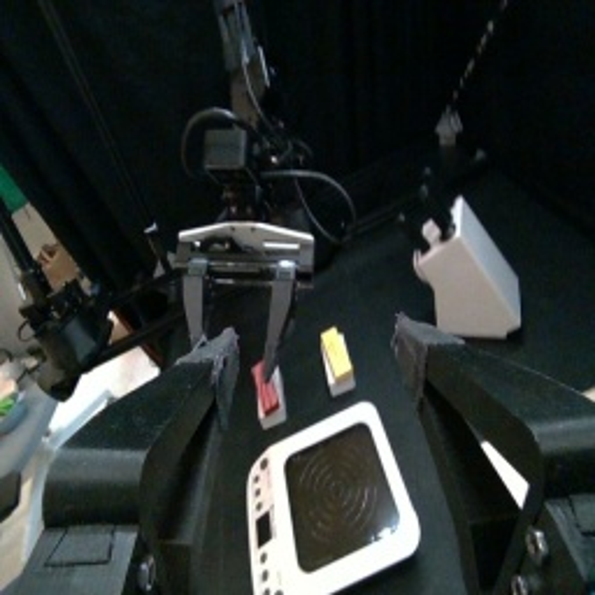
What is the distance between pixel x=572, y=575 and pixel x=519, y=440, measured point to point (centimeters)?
1.9 cm.
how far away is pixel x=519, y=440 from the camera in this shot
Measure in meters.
0.076 m.
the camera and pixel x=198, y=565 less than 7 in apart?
Yep.
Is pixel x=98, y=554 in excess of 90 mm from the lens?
Nope.
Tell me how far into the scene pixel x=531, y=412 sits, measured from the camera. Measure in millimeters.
77 mm.
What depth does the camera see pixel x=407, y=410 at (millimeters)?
464 mm.
